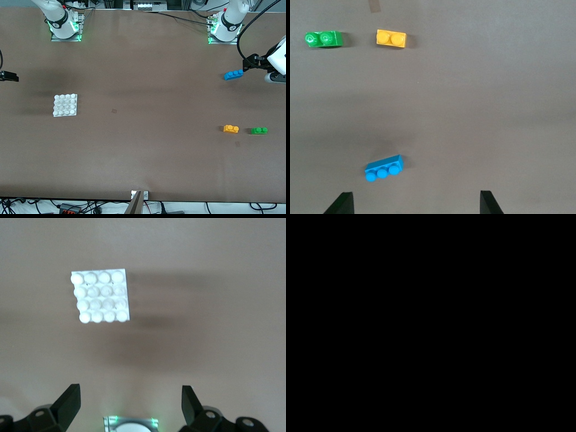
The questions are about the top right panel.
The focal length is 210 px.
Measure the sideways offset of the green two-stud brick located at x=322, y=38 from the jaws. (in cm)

22.2 centimetres to the left, roughly.

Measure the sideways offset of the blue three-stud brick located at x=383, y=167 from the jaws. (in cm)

11.4 centimetres to the left, roughly.

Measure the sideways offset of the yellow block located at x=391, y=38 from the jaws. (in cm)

7.8 centimetres to the left, roughly.

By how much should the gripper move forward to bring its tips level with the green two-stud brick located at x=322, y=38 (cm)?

30.6 centimetres.

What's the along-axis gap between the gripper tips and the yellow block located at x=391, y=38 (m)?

0.319 metres or so.

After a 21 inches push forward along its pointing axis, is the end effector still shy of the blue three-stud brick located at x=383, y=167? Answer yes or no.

no

